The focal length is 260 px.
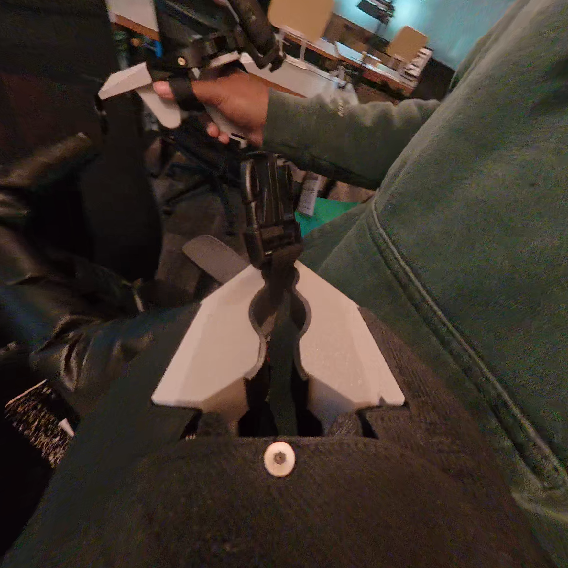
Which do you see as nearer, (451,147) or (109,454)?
(109,454)

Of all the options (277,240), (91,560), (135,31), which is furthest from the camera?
(135,31)

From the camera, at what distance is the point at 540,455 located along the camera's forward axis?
11.1 centimetres

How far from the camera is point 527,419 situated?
11.6 cm

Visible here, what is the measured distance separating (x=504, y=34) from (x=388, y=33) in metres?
5.59

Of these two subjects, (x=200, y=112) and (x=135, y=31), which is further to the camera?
(x=135, y=31)

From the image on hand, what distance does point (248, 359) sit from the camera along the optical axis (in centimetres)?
7.5

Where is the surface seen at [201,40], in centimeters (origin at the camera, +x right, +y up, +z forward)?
(-8.0, 23.5, 24.8)

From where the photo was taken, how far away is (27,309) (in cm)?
26.1

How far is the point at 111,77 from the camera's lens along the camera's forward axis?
0.27 metres

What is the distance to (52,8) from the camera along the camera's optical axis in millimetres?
319

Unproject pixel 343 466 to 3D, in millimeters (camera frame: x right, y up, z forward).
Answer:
(11, -34, 50)

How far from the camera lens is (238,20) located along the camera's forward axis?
10.12 inches

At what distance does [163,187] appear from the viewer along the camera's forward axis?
5.686 feet

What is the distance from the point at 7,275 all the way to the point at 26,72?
0.29 m

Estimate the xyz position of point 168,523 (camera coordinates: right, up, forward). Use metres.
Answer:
(-0.019, -0.039, 0.042)

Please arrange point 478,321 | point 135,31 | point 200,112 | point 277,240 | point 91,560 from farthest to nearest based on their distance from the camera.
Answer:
point 135,31 > point 200,112 > point 478,321 > point 277,240 > point 91,560

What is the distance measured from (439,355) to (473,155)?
12.3 centimetres

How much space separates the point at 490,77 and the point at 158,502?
0.25 metres

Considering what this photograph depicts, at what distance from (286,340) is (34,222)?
41.2 cm

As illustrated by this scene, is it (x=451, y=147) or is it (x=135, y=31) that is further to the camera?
(x=135, y=31)

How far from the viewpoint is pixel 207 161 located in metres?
1.39

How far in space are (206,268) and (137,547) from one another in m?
0.57
